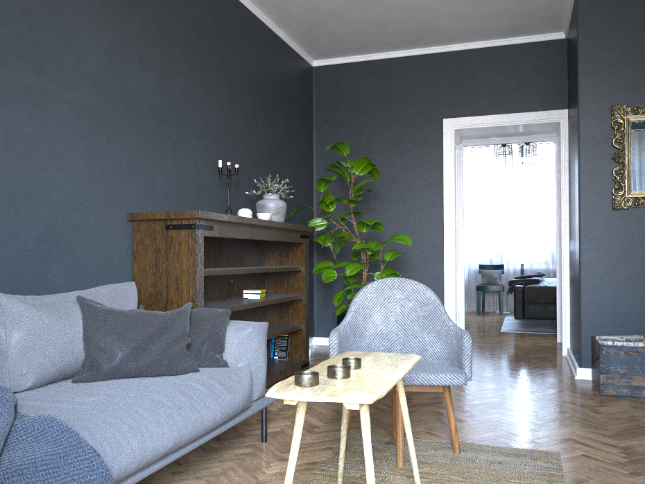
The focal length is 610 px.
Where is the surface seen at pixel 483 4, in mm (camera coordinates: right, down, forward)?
(1330, -1960, 5128)

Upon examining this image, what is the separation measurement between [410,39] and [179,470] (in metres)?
4.65

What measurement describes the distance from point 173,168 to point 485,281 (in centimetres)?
717

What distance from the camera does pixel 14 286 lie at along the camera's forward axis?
2.67 metres

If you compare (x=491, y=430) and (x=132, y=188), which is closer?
(x=491, y=430)

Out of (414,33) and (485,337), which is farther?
(485,337)

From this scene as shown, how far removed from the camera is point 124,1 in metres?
3.46

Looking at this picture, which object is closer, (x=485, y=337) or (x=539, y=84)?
(x=539, y=84)

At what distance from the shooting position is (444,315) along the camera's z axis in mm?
2955

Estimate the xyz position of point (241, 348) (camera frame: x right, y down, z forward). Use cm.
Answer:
(-39, 51, 292)

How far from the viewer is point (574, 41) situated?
493 cm

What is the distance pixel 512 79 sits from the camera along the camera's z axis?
5929 millimetres

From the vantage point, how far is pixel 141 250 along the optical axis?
344 cm

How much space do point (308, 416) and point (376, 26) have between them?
3.63 metres

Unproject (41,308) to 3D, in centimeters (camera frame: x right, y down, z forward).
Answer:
(-108, 25, 235)

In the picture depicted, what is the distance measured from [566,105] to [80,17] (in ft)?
14.4

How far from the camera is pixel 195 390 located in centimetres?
244

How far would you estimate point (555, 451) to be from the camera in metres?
2.86

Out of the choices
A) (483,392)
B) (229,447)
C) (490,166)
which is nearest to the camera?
(229,447)

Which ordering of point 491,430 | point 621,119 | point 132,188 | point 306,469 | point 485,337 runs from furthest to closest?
point 485,337 > point 621,119 > point 132,188 > point 491,430 > point 306,469

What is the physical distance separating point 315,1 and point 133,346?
3.57 m

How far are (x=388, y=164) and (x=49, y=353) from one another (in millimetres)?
4477

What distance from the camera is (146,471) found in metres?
1.99
